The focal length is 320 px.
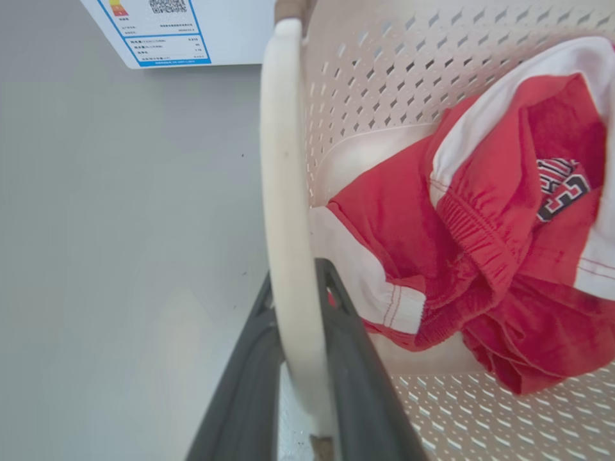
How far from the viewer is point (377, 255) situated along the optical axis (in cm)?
16.2

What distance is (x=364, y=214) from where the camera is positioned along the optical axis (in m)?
0.19

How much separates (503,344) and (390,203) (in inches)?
4.19

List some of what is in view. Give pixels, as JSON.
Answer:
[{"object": "blue-edged label", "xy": [168, 32]}]

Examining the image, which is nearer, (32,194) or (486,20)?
(486,20)

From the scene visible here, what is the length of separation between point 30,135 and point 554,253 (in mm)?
390

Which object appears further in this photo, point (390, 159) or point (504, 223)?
point (390, 159)

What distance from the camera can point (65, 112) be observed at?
0.847 feet

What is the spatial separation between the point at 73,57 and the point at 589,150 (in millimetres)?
400

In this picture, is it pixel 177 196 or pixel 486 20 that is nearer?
pixel 486 20

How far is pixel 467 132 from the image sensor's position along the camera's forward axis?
0.557 ft

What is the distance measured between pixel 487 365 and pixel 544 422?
41 millimetres

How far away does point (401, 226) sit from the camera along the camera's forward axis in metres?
0.19

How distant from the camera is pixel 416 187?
0.634 ft

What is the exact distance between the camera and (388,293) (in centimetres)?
15.9

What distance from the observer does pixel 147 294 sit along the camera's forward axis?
236mm

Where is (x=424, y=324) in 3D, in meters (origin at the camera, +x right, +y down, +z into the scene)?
(0.069, 0.056, 0.186)

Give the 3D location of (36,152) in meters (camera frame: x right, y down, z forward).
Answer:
(-0.228, -0.065, 0.253)
